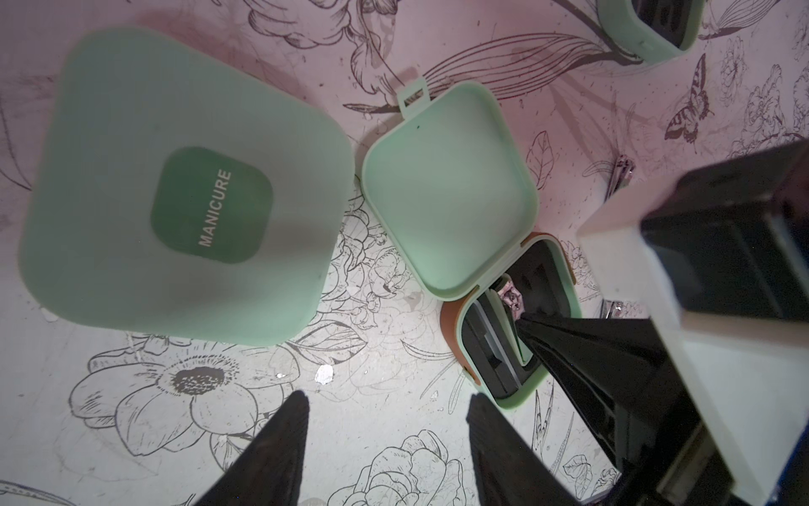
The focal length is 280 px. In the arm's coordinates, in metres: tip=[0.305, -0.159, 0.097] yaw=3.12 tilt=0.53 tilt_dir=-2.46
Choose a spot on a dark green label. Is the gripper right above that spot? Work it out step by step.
Dark green label: at (212, 206)
Where the gripper would land: (333, 319)
Gap right in the image ≈ -0.054 m
Gap up in the image ≈ 0.064 m
Image right, in the arm's axes = (cos(yaw), sin(yaw)) = (cos(3.12), sin(3.12)) = (-1.000, 0.022)
Image up, in the arm's axes = (-sin(yaw), cos(yaw)) = (-0.022, -1.000)
Move = gap right × image right + gap up × image up = -0.054 × (-1.000, 0.022) + 0.064 × (-0.022, -1.000) = (0.053, -0.065) m
Goal = tip + move = (0.305, -0.159) + (0.053, -0.065) = (0.358, -0.224) m
Distance to move = √(0.053² + (-0.065)²) = 0.084 m
Lined up (within 0.02 m)? 0.084 ≥ 0.02, so no
